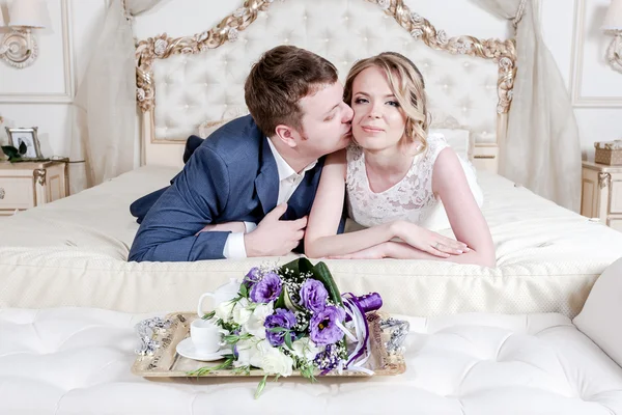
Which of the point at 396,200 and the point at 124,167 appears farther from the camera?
the point at 124,167

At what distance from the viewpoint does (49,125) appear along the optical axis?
455 cm

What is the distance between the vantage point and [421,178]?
7.44 ft

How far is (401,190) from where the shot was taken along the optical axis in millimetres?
2318

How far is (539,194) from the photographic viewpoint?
4105 millimetres

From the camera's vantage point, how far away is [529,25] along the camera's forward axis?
4.17 meters

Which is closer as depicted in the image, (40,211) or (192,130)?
(40,211)

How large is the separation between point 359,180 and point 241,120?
0.46 m

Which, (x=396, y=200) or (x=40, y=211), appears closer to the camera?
(x=396, y=200)

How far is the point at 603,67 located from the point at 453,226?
2962 mm

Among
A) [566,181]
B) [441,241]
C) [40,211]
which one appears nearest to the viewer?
[441,241]

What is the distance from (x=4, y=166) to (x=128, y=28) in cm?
116

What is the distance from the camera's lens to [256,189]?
7.11ft

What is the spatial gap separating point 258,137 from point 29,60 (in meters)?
2.95

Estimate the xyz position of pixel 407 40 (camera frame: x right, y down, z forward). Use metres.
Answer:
(0.62, -1.06, 4.25)

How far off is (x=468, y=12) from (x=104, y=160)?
2538 mm

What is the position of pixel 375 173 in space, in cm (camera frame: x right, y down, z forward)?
(23, -12, 236)

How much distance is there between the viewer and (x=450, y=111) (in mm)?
4254

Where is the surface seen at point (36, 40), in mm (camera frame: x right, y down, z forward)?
(-1847, -1121, 4473)

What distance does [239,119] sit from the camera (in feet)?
7.54

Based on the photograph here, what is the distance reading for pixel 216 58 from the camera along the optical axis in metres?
4.28

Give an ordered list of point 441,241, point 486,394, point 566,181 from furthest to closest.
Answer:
point 566,181 > point 441,241 > point 486,394

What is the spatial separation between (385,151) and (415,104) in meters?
0.20
